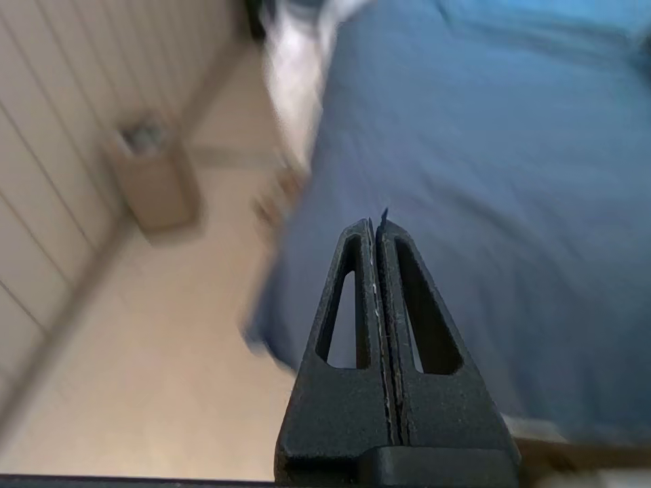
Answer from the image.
The real-world distance between the surface at x=289, y=53 and the surface at x=245, y=192 is approximately 0.638 m.
Going straight from the surface at x=68, y=417 to the surface at x=121, y=240 covers 0.556 m.
The surface at x=234, y=294 lies at roughly 1.242 m from the camera.
